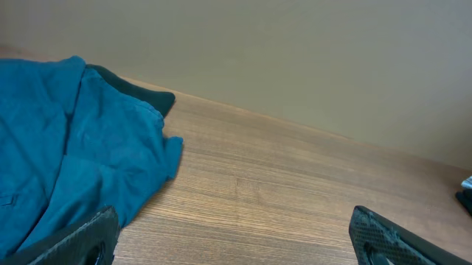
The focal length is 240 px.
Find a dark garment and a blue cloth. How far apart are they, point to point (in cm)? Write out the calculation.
Dark garment: at (161, 99), depth ≈ 51.2 cm
Blue cloth: at (89, 157), depth ≈ 30.7 cm
Gap across the image ≈ 10.8 cm
Depth gap = 51.2 - 30.7 = 20.5 cm
Straight-line distance = √(gap across the image² + depth gap²) = √(10.8² + 20.5²) = 23.2 cm
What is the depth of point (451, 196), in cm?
58.8
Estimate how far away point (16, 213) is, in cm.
21.4
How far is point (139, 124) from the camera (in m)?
0.38
